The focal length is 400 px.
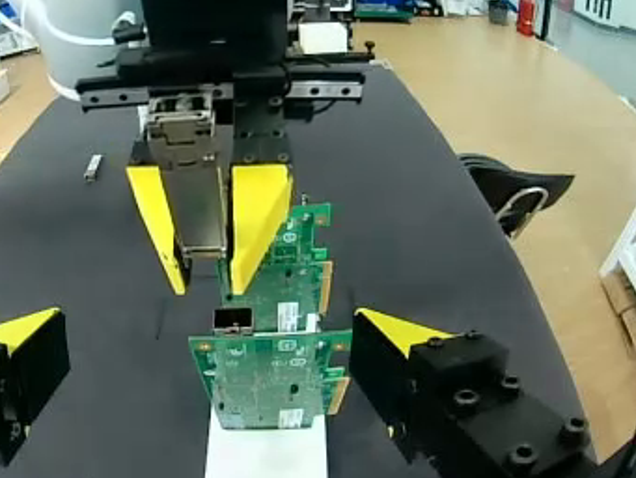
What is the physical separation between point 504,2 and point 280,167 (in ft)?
15.495

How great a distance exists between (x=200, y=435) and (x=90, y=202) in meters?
0.315

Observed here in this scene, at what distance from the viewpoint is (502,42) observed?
124.51 inches

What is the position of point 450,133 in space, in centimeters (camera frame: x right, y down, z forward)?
(72.0, -52.1, 195.6)

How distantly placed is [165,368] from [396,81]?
0.599 m

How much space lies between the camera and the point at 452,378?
0.242ft

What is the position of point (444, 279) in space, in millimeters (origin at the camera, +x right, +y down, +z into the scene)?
(121, 40, 359)

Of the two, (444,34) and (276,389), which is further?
(444,34)

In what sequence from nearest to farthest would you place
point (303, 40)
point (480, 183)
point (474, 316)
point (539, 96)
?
point (474, 316) < point (480, 183) < point (303, 40) < point (539, 96)

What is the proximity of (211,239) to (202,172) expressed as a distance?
0.086ft

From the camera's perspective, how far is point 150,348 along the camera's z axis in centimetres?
29.4

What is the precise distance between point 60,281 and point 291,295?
0.808 feet

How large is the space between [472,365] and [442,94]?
2.510 metres

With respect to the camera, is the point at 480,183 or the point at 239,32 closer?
the point at 239,32

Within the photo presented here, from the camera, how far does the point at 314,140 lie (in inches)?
20.34

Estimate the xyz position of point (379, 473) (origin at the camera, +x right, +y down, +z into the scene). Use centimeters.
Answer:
(5.2, 16.2, 23.7)

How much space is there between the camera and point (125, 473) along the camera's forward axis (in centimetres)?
21.7

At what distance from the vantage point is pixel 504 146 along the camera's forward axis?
188.7 cm

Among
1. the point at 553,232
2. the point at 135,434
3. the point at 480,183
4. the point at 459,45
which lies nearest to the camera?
the point at 135,434

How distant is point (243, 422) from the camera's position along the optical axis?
0.217 metres

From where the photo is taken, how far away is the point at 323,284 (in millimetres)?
250

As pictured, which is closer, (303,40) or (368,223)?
(368,223)

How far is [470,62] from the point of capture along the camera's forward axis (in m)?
2.703
